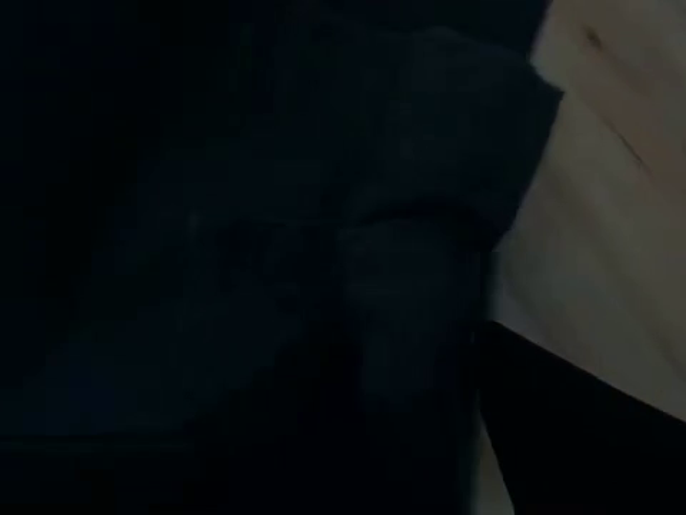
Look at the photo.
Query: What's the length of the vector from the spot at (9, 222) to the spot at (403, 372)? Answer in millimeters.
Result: 130 mm.
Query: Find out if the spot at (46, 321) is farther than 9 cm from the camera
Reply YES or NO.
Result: YES.
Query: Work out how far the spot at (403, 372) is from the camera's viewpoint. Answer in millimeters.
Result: 112 mm.
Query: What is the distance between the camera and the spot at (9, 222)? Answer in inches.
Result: 5.9 in.
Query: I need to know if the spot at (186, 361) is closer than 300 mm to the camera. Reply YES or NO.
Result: YES.
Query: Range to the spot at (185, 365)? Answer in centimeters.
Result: 14.1 cm.
